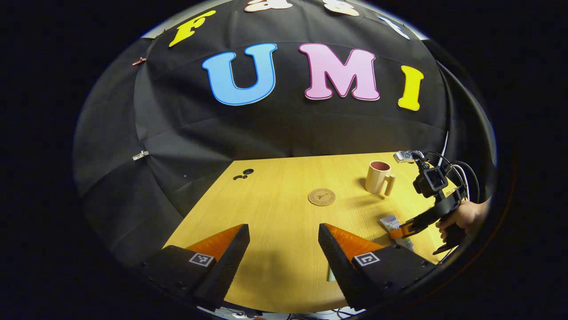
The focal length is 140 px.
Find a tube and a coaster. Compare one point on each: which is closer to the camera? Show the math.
Tube: pixel (391, 221), depth ≈ 25.9 cm
Coaster: pixel (321, 197), depth ≈ 42.6 cm
Compare the depths: 25.9 < 42.6
Answer: tube
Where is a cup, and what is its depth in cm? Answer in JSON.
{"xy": [377, 178], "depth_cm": 37.2}
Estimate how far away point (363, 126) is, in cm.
59.9
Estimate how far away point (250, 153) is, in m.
0.729
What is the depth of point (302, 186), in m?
0.505
